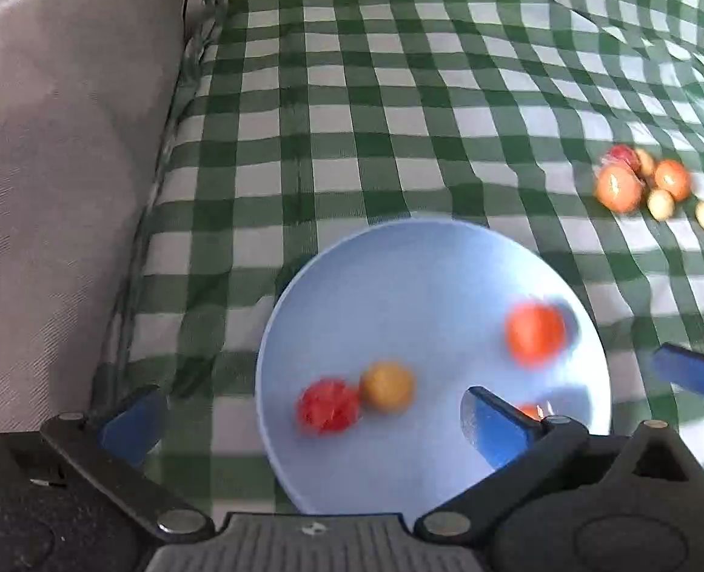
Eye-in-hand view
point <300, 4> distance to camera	417 millimetres
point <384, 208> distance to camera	299 millimetres
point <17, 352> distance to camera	133 millimetres
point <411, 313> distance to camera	258 millimetres
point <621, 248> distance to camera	302 millimetres
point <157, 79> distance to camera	279 millimetres
